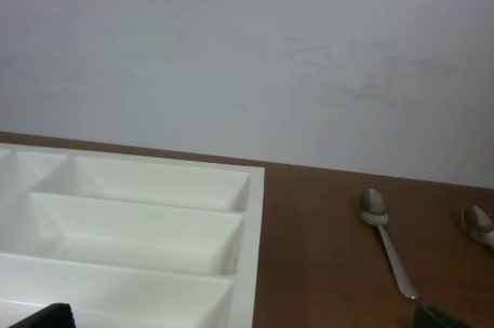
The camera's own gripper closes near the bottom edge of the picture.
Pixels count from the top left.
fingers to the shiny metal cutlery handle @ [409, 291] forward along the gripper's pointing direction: 212 millimetres
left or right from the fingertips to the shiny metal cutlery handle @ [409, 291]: right
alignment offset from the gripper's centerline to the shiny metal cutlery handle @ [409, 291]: right: 173 millimetres, down: 169 millimetres
